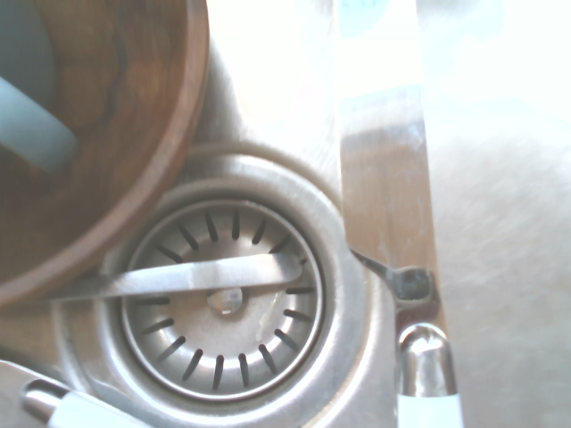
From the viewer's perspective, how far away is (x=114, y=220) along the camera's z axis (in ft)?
0.506

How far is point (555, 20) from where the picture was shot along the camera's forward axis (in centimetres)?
21.3

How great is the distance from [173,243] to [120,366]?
0.051 meters

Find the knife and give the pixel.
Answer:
(388, 170)

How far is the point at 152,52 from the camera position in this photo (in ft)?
0.643

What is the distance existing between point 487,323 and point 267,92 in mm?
120

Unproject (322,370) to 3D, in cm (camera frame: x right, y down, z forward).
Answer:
(1.4, 5.8, 20.1)

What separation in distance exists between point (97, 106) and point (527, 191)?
0.164m

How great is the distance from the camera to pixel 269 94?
0.210 metres

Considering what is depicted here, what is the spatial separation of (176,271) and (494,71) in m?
0.145

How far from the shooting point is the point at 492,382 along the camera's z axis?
0.649 ft

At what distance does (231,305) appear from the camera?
0.719 ft

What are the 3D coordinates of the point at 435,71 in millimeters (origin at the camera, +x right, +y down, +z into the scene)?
(58, -56, 211)

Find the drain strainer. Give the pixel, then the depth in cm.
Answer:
(260,342), 21.9 cm

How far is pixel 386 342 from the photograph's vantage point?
201mm

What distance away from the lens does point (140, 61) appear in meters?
0.198
